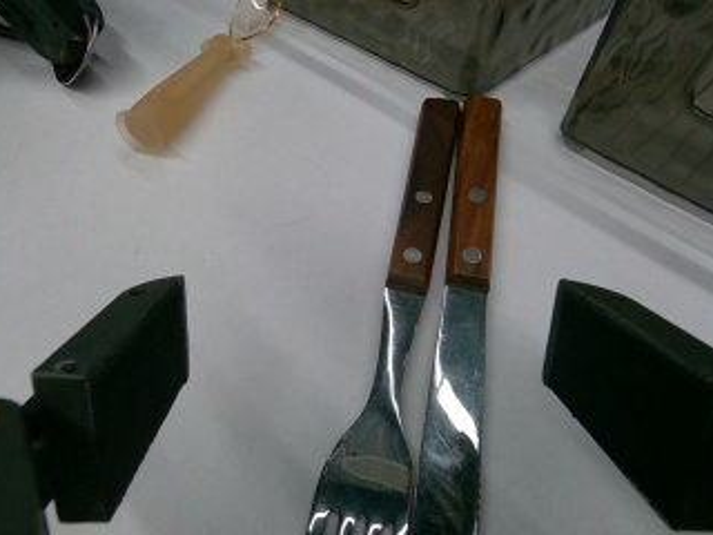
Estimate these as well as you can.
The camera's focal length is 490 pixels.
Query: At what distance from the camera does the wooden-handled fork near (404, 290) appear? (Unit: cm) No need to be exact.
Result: Around 15 cm.
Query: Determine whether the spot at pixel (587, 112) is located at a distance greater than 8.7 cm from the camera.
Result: Yes.
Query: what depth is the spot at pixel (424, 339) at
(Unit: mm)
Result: Around 146 mm.
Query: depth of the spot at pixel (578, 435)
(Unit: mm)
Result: Around 131 mm.
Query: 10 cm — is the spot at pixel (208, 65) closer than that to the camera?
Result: No.
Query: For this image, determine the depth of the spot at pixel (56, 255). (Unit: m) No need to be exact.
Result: Around 0.16 m.
